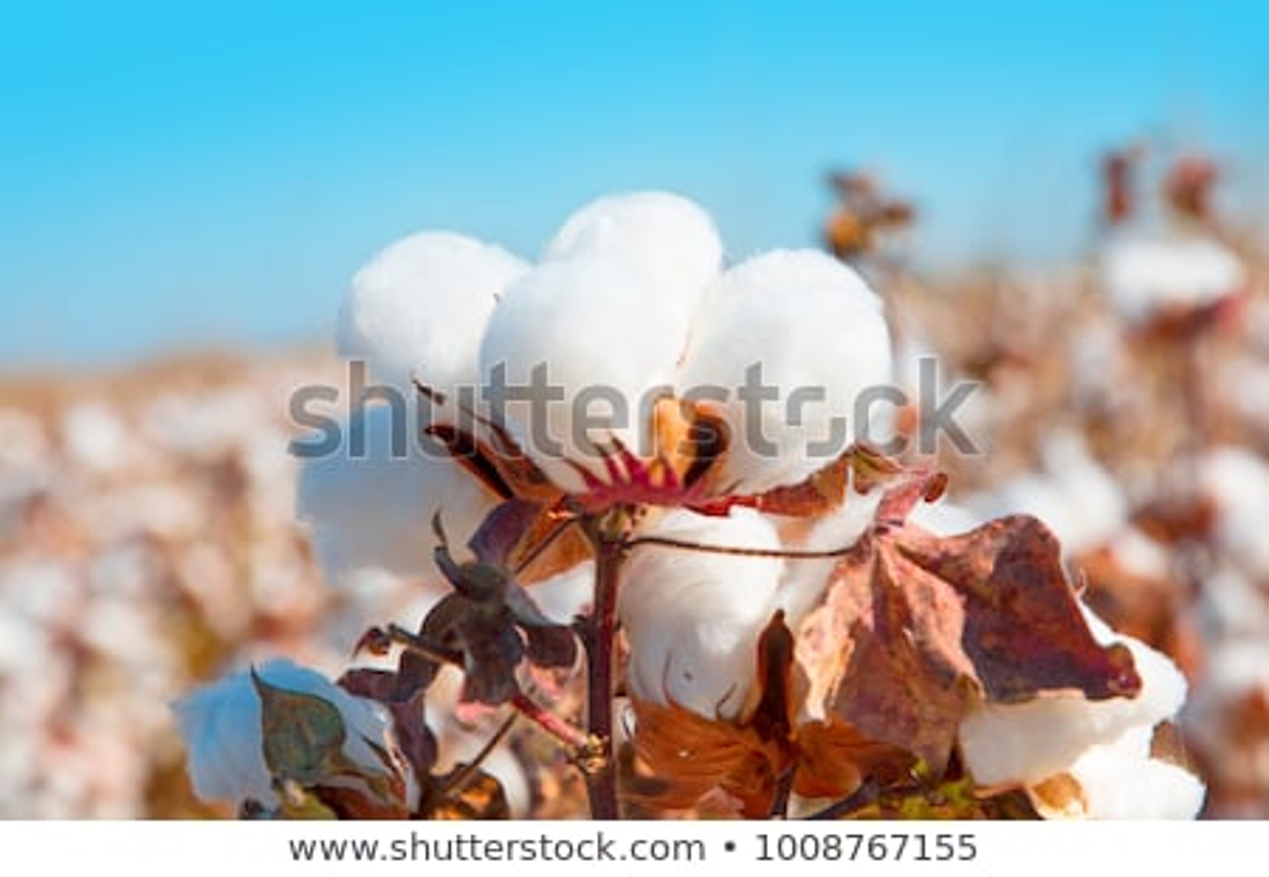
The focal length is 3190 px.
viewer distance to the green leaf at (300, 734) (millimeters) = 535
